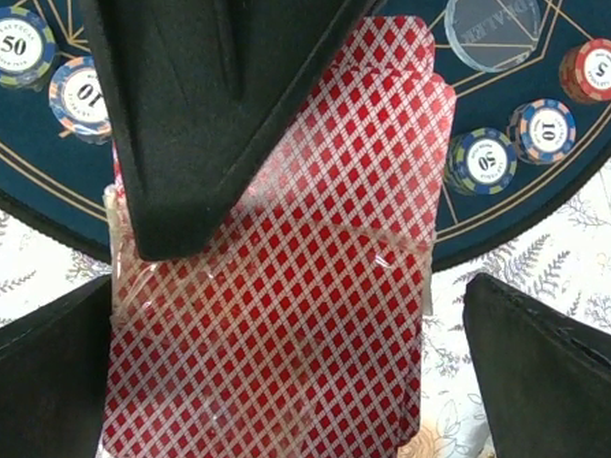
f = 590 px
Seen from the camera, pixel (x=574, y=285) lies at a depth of 40.9 centimetres.
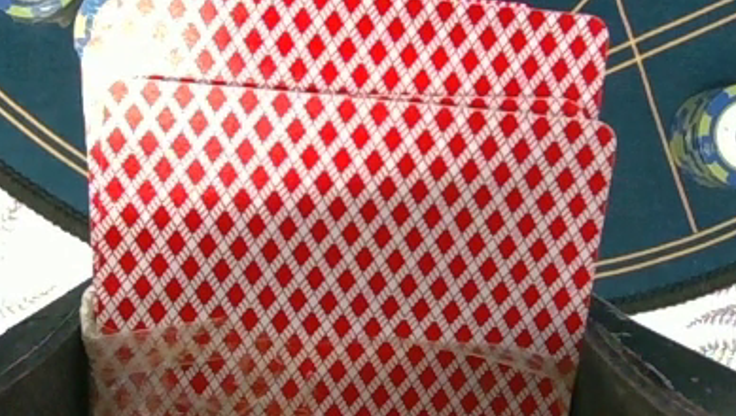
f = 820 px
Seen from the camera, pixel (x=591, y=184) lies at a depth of 10.5 centimetres.
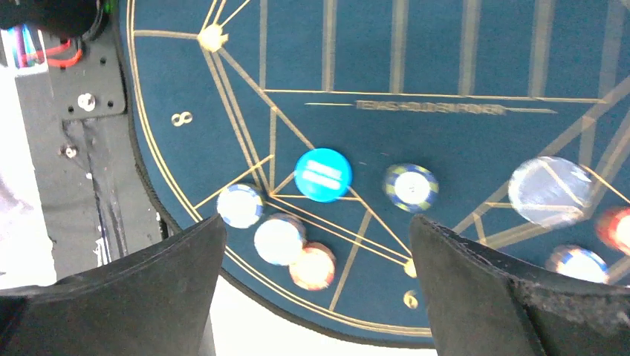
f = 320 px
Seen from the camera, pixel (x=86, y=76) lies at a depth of 30.3 centimetres.
